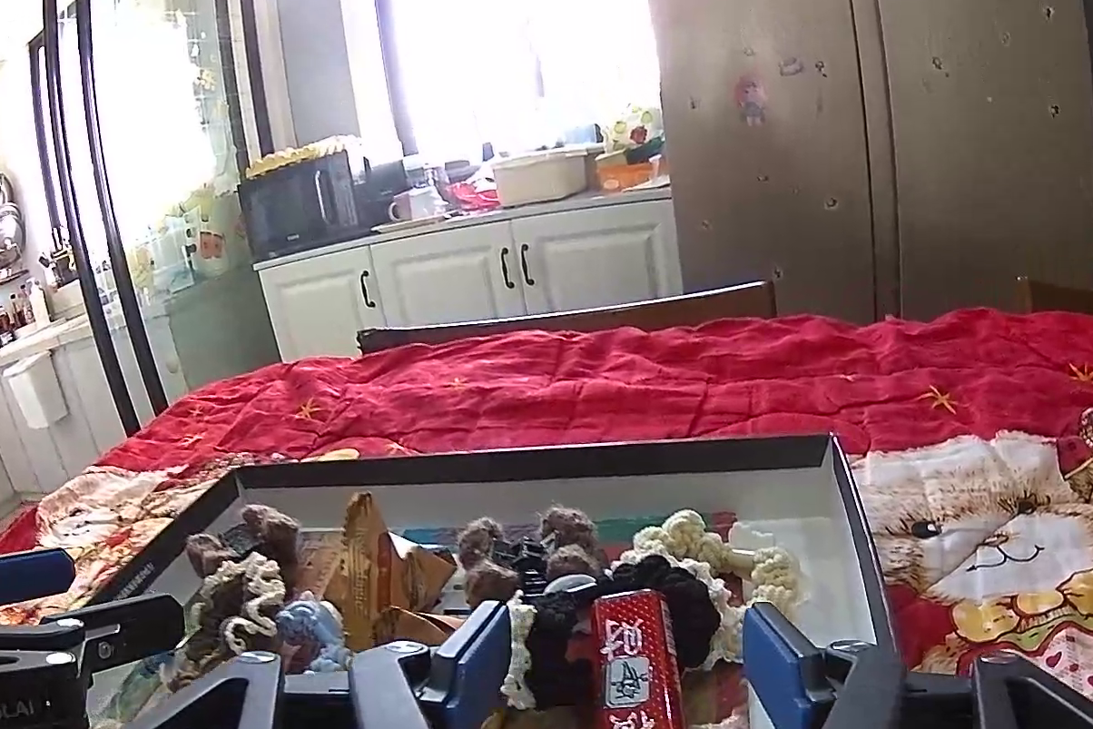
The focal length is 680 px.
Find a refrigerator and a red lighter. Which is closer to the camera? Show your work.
Refrigerator: at (878, 69), depth ≈ 108.1 cm
Red lighter: at (641, 717), depth ≈ 17.4 cm
Compare the depths: 17.4 < 108.1
Answer: red lighter
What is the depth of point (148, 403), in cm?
159.5
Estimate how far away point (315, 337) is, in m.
1.949
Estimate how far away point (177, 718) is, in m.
0.065
